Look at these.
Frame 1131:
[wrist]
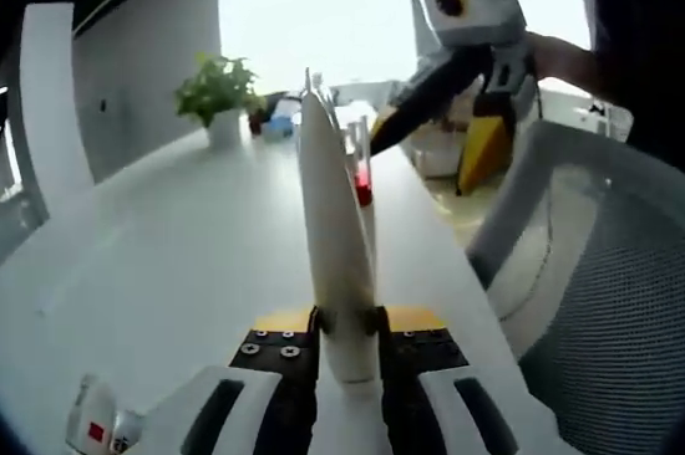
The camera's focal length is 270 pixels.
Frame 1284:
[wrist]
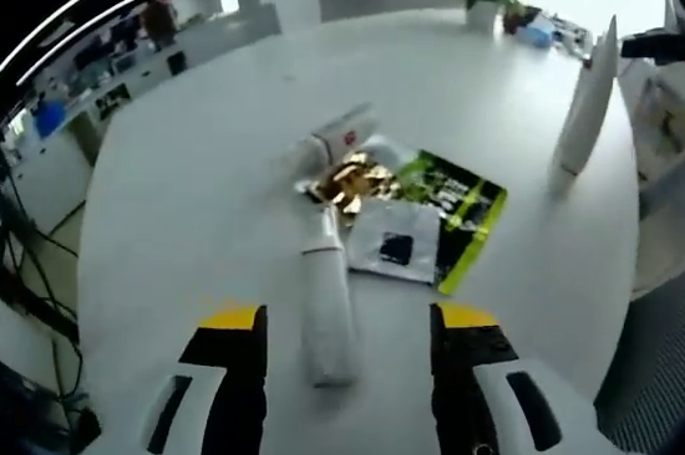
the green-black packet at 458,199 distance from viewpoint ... 20.7 centimeters
